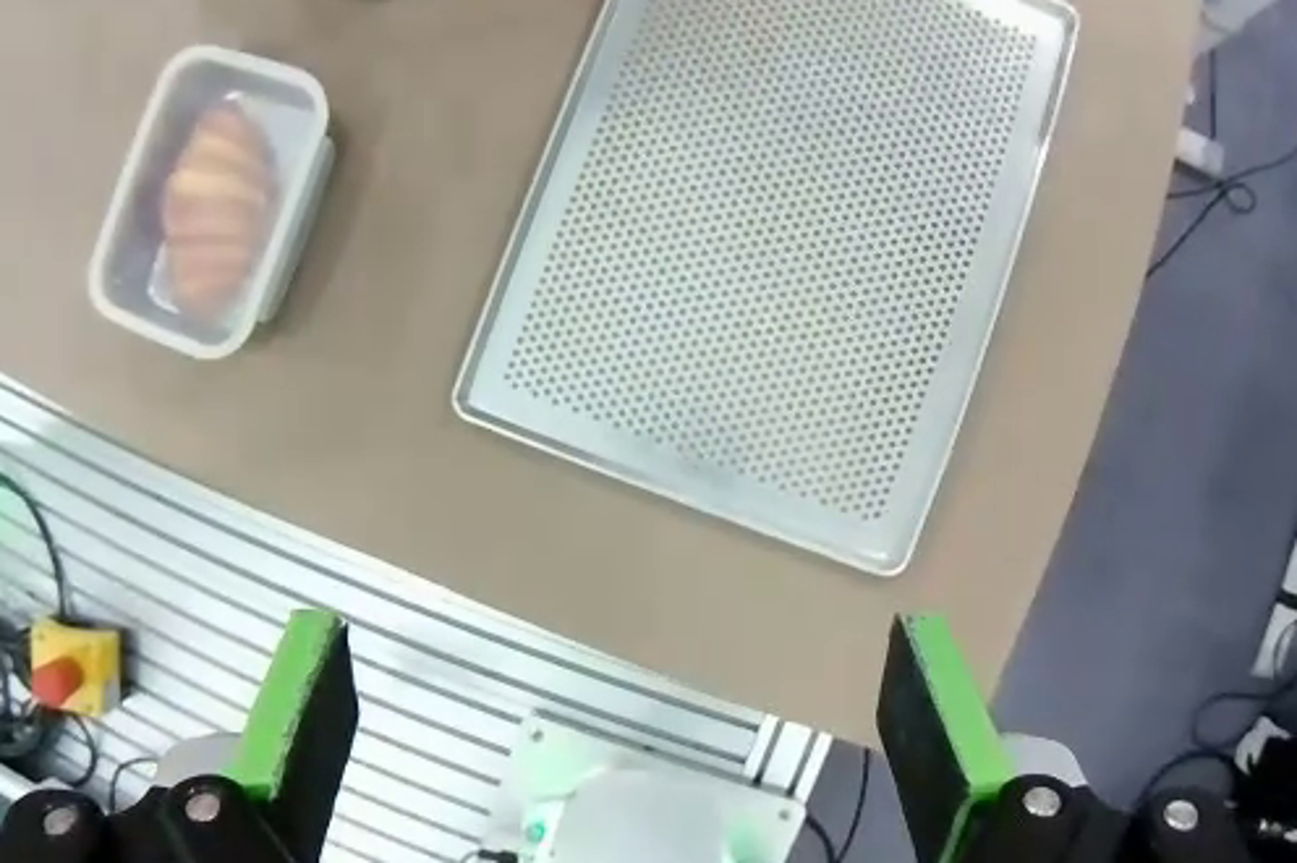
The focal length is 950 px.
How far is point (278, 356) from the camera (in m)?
0.613
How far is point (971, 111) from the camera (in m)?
0.585
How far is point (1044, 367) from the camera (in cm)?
57.9
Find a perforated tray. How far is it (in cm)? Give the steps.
Position in the image: (788, 218)
Opposite edges: (553, 128), (1003, 298)
Apparent size = √((1003 - 553)² + (298 - 128)²) = 481 px
True size ≈ 31.1 cm
Depth = focal length · true size / apparent size = 950 · 31.1 / 481 = 61.4 cm
